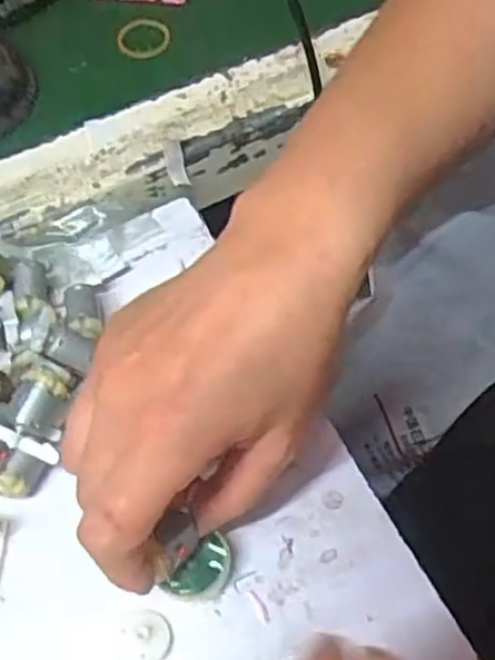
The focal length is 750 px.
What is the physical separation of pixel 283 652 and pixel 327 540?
0.051 metres

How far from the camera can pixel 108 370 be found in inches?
10.11

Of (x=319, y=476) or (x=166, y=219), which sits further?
(x=166, y=219)

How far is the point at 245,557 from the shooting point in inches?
12.16

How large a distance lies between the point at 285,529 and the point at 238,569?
27 millimetres

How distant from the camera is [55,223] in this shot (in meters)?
0.391

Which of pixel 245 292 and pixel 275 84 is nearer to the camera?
pixel 245 292

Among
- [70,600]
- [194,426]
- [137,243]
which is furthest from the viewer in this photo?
[137,243]

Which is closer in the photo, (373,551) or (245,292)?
(245,292)

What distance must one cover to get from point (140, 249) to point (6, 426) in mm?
121

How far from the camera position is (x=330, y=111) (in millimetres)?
309

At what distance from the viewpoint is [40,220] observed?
389 mm

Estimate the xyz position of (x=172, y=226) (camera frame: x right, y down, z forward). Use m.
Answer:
(-0.039, -0.052, 0.400)

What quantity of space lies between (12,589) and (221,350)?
5.93 inches

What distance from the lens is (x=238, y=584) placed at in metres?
0.303

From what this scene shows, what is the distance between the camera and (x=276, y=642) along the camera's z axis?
289mm

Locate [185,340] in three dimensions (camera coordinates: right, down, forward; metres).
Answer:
(-0.020, 0.004, 0.248)

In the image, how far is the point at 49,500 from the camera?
32.1cm

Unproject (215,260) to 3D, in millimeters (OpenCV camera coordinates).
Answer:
(-11, -23, 268)

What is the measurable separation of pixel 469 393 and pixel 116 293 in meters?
0.632

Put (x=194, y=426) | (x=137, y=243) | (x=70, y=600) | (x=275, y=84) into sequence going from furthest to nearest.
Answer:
1. (x=275, y=84)
2. (x=137, y=243)
3. (x=70, y=600)
4. (x=194, y=426)

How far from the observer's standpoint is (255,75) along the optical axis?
43.6 cm

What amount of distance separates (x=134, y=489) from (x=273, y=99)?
0.265 m
